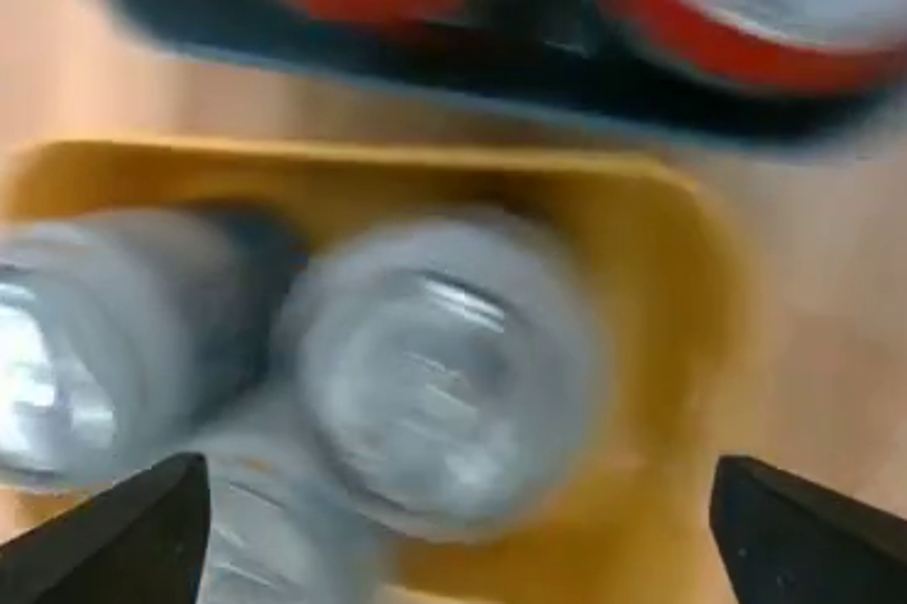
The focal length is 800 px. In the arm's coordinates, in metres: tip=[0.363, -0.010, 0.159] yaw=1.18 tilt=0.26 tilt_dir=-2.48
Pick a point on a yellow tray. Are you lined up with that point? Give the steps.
Yellow tray: pixel (644, 490)
Going straight down, the gripper lands at: (503, 387)
Offset right in the image ~ 0.040 m
Offset up in the image ~ -0.067 m
Image right, in the arm's axes = (cos(yaw), sin(yaw)) = (cos(1.18), sin(1.18)) = (0.381, 0.925)
Image up, in the arm's axes = (-sin(yaw), cos(yaw)) = (-0.925, 0.381)
Move = offset right * image right + offset up * image up = 0.040 * (0.381, 0.925) + (-0.067) * (-0.925, 0.381) = (0.077, 0.011) m
Target = tip + move = (0.363, -0.010) + (0.077, 0.011) = (0.440, 0.001) m
Length of the move = sqrt(0.077**2 + 0.011**2) = 0.078 m
Lined up (within 0.02 m)? 0.078 >= 0.02, so no
